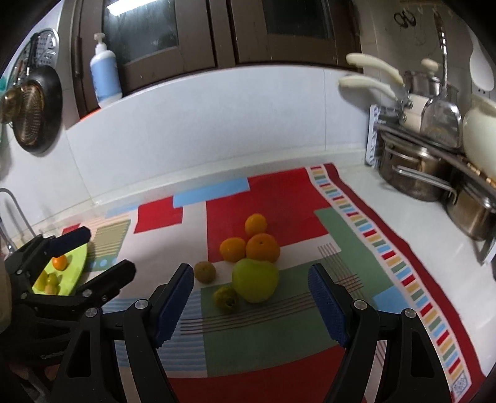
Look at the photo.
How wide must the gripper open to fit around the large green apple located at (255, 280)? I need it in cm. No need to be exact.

5 cm

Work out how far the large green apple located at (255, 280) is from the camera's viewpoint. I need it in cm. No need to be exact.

18 cm

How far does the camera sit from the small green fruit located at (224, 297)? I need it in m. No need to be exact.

0.18 m

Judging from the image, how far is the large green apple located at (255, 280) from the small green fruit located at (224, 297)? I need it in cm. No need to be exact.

4 cm

